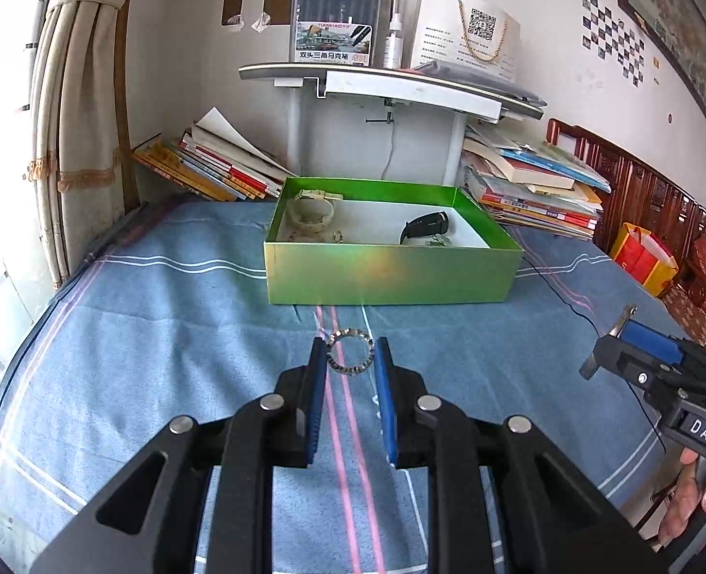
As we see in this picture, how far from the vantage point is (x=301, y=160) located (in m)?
0.562

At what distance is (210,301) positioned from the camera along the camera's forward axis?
11.37 inches

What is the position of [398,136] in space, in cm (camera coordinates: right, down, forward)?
(10.3, -33.6, 60.6)

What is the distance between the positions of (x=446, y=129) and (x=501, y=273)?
0.449 m

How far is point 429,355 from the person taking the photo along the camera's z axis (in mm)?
263

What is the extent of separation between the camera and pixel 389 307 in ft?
1.020

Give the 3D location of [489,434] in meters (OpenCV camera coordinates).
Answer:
(0.039, 0.043, 0.072)

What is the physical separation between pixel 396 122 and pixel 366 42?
23.8cm

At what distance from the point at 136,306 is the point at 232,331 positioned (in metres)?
0.128

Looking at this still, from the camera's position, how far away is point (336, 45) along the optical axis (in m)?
0.359

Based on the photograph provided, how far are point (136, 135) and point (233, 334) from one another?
1.453ft

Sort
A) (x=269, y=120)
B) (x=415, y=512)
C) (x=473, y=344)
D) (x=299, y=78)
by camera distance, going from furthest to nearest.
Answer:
1. (x=269, y=120)
2. (x=299, y=78)
3. (x=473, y=344)
4. (x=415, y=512)

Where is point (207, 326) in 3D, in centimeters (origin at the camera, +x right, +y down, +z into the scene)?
(-14.0, 3.9, 26.2)

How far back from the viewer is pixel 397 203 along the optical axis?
0.451 metres

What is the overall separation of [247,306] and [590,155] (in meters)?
1.023

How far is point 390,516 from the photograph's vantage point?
0.147 metres

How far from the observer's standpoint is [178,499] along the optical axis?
45 mm

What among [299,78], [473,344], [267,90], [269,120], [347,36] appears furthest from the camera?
[269,120]

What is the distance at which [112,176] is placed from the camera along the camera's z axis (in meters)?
0.318

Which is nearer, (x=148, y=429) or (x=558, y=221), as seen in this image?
(x=148, y=429)

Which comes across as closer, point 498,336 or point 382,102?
point 498,336

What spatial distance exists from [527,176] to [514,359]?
34.0cm

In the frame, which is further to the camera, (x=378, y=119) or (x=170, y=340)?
(x=378, y=119)
